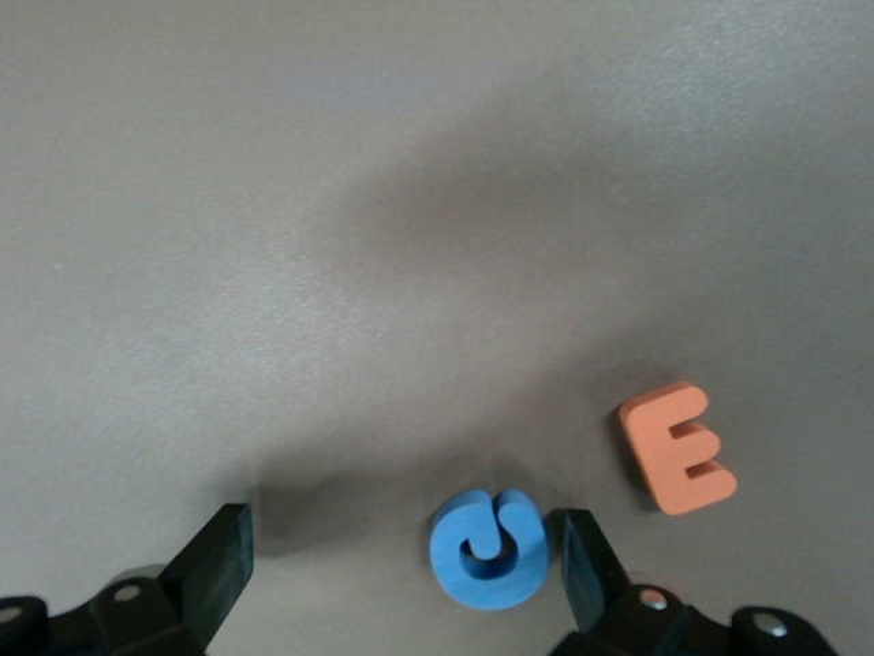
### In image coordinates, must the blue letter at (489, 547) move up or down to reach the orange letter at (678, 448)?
up

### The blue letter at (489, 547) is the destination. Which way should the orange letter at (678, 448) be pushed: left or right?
left

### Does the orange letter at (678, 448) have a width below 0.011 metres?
no

